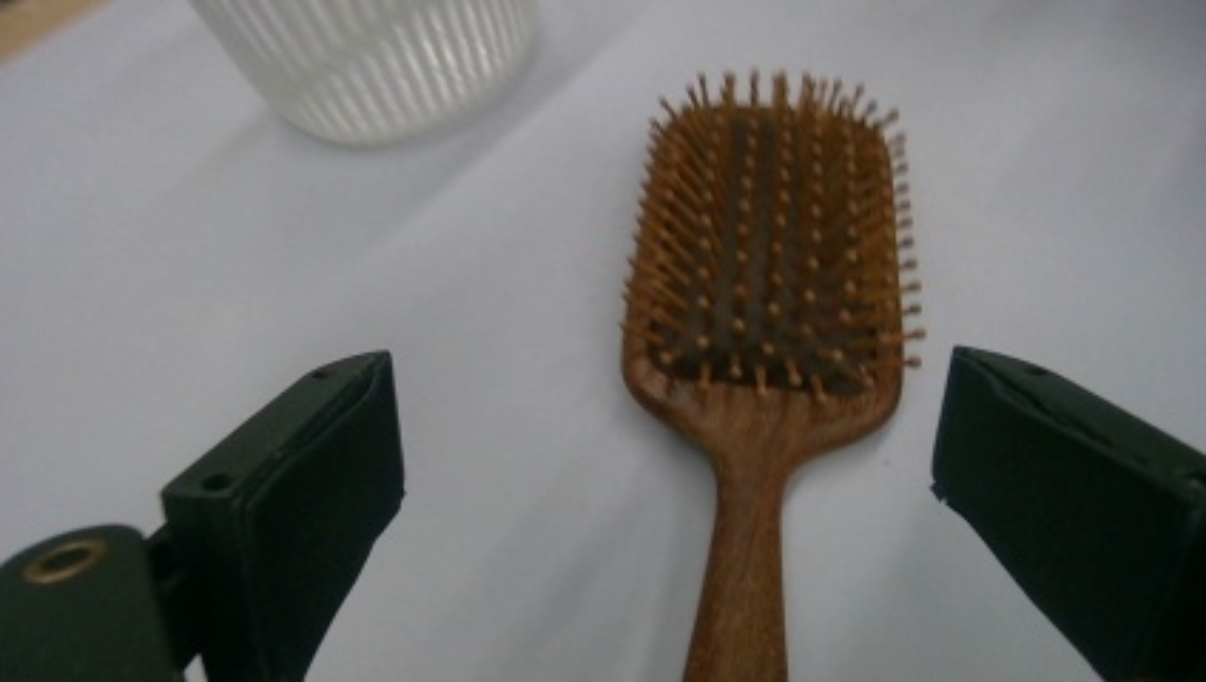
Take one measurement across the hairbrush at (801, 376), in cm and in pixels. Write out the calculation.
Real size ~ 7.7 cm
Opposite edges: (624, 376), (903, 376)
Size in pixels = 903 - 624 = 279 px
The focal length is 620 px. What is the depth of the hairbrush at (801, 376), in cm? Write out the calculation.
Depth = focal length * real size / size in pixels = 620 * 7.7 / 279 = 17.1 cm
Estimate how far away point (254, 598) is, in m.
0.061
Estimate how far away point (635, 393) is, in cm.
17.7
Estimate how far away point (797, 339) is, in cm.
17.0
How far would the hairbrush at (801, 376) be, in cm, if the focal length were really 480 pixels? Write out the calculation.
Depth = focal length * real size / size in pixels = 480 * 7.7 / 279 = 13.2 cm
